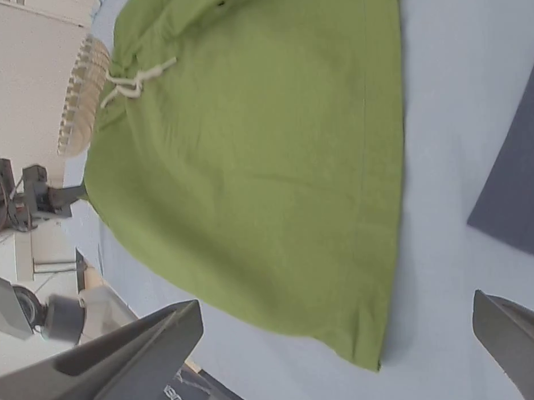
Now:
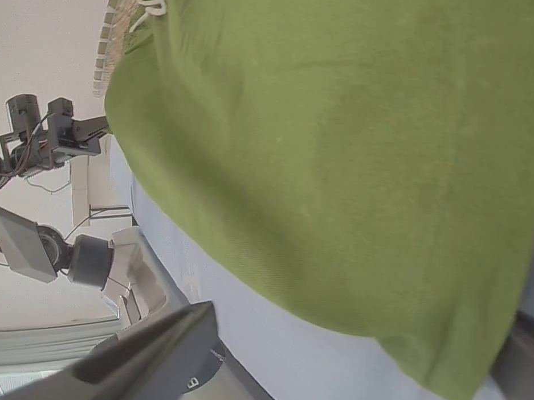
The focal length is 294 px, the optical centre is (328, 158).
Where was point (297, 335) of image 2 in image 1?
[276, 353]
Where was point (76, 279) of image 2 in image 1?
[50, 336]
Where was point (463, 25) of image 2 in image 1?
[359, 169]
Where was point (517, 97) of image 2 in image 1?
[384, 209]
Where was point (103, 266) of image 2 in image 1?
[76, 323]
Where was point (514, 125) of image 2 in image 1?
[383, 223]
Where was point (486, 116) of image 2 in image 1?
[370, 218]
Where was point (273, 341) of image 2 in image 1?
[257, 361]
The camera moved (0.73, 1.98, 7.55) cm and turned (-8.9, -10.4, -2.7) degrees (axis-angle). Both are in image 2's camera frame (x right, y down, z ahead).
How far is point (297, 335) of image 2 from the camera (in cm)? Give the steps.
Match in image 1: (276, 353)
Lens distortion: too large to triangulate
Depth: about 12.5 cm
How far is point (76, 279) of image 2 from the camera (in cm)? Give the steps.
Match in image 1: (50, 336)
Lens distortion: too large to triangulate
Depth: about 35.6 cm
